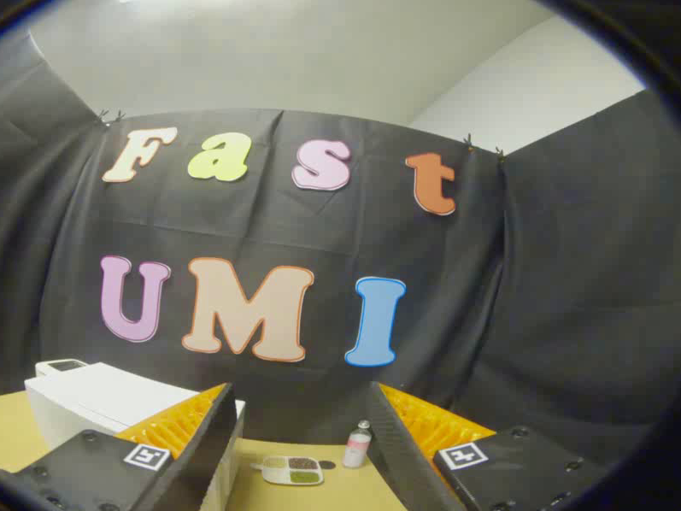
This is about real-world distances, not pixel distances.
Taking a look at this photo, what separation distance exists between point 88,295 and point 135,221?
31.9cm

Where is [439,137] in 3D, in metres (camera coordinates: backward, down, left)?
(-0.995, -0.564, -0.431)

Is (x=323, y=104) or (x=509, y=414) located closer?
(x=509, y=414)

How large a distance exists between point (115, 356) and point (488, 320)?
124.7cm

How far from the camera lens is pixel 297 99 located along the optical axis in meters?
1.645

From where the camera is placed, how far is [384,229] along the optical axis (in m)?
0.858

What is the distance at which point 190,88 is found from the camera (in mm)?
1251

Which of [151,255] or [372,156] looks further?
[372,156]

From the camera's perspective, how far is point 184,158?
76.9 cm

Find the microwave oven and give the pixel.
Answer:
(99, 406)

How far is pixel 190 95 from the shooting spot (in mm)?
1325

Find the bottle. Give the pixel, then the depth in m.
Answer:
(358, 444), 0.565 m

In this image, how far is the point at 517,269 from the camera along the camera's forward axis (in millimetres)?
792

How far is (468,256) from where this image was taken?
87.6 cm

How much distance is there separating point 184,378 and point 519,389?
1.033 metres

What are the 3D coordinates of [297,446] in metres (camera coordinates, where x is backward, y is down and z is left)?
(-0.657, 0.688, 0.113)

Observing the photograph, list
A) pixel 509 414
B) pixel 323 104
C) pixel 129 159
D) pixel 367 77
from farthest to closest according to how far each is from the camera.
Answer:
pixel 323 104 → pixel 367 77 → pixel 129 159 → pixel 509 414

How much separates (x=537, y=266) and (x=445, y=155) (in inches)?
23.13

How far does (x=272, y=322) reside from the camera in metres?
0.735
